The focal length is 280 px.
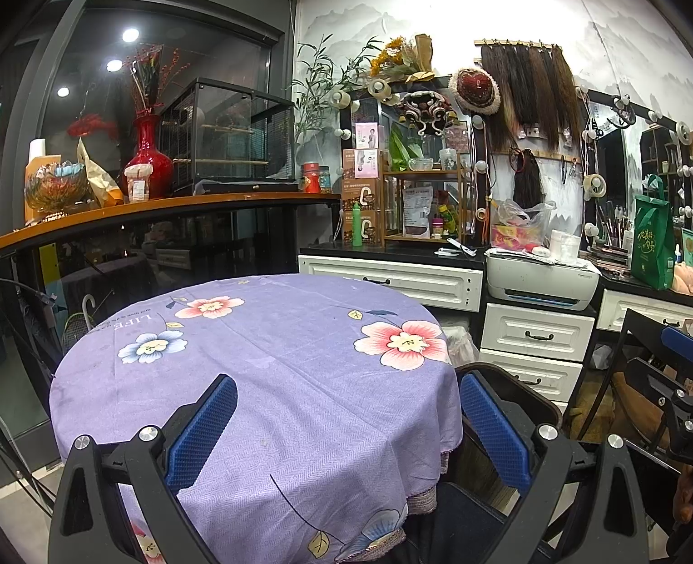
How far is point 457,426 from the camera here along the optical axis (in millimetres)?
375

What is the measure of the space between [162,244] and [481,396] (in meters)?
2.76

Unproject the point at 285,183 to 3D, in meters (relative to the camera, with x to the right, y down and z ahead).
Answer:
(-0.295, -0.481, 1.285)

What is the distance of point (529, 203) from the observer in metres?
0.99

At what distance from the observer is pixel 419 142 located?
4.047 feet

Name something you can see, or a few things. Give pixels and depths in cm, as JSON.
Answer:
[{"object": "purple bench", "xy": [257, 354], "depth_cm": 39.6}]

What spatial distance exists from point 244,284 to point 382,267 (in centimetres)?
52.1

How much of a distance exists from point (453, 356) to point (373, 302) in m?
0.52

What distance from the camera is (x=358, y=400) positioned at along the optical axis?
292 millimetres

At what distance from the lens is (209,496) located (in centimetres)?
15.5

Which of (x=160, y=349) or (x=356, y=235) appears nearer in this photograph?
(x=160, y=349)

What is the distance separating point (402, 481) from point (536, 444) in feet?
0.76

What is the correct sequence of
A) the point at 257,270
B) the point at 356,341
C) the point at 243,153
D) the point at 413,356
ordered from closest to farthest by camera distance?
the point at 413,356 < the point at 356,341 < the point at 243,153 < the point at 257,270

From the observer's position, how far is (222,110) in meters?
1.00

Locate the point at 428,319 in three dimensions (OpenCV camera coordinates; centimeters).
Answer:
(15.6, 7.0, 51.4)

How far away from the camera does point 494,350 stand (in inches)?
35.66

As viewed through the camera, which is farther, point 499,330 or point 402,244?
point 402,244

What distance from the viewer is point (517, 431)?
0.218 feet
